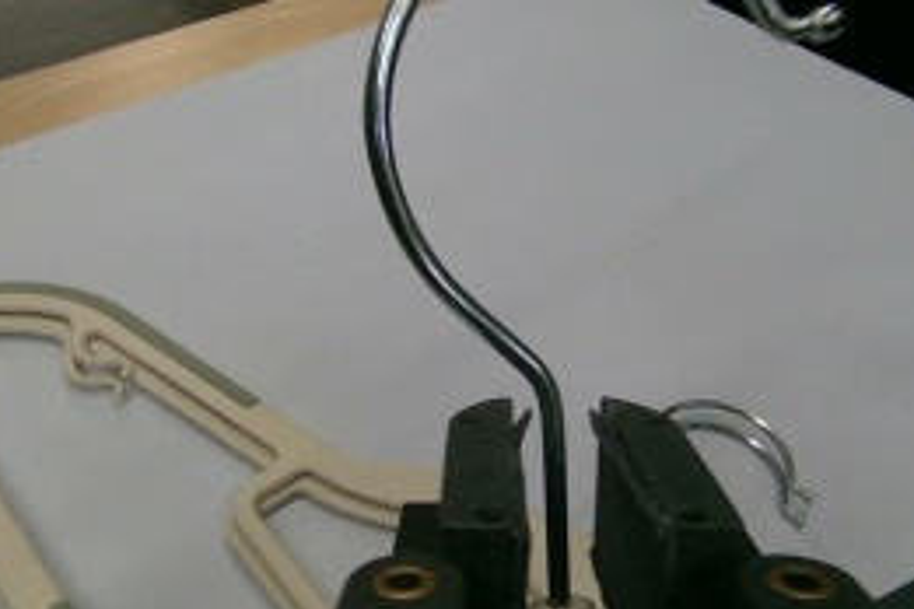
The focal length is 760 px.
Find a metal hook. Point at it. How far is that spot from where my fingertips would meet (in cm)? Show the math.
Where the fingertips would meet: at (542, 470), depth ~ 11.4 cm
Metal hook: at (705, 414), depth ~ 26.1 cm
Forward = object depth - fingertip depth = 26.1 - 11.4 = 14.7 cm
Right of the fingertips ~ 6.9 cm
Down from the fingertips ~ -0.9 cm
Straight-line distance = sqrt(forward**2 + right**2 + down**2) = sqrt(14.7**2 + 6.9**2 + (-0.9)**2) = 16.3 cm
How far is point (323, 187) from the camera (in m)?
0.323
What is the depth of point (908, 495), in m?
0.245
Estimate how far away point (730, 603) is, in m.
0.074
